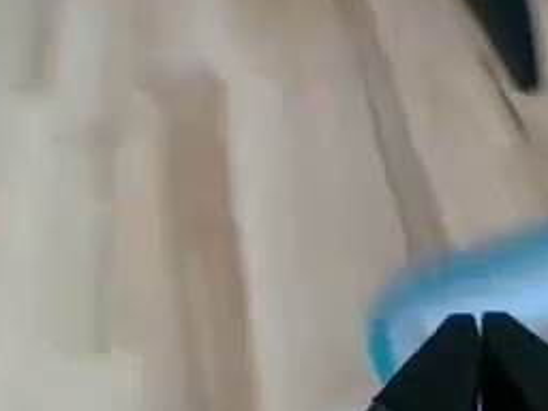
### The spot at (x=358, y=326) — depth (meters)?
0.270

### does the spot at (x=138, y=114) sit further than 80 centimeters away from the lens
No

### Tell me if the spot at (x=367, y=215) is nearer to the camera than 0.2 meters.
No

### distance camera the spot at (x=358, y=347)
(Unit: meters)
0.264

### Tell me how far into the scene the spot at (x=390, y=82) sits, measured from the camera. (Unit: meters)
0.356

